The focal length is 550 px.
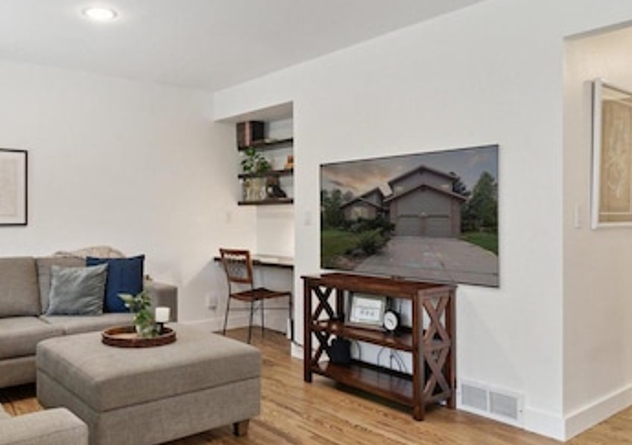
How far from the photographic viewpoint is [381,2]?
3295 mm

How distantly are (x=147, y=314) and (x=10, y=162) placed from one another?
2.14m

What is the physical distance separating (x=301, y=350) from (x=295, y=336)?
0.42ft

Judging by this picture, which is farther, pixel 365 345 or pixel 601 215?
pixel 365 345

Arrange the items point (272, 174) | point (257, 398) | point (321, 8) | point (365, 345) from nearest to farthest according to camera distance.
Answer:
1. point (257, 398)
2. point (321, 8)
3. point (365, 345)
4. point (272, 174)

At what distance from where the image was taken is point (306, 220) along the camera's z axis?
14.4 feet

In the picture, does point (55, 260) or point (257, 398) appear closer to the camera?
point (257, 398)

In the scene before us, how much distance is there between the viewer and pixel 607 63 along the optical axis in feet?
11.1

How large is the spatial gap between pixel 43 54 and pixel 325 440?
3369 millimetres

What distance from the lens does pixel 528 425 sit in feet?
10.2

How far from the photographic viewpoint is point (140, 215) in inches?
192

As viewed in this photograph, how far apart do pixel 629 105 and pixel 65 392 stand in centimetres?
358

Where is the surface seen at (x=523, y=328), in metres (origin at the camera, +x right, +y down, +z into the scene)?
(1.10, 0.58, 3.16)

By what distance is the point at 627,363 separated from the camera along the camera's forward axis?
11.7ft

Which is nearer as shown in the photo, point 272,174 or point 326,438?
point 326,438

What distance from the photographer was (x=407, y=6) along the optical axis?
11.1ft

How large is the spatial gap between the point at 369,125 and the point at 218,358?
203 centimetres

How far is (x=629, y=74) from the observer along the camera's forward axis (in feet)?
11.9

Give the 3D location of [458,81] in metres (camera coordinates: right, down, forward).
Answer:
(0.82, -0.83, 3.45)

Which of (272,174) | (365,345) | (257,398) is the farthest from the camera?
(272,174)

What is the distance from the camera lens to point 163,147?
5.06 m

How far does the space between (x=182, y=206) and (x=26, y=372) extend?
7.51ft

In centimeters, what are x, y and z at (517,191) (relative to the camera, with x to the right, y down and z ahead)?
(107, -16, 320)
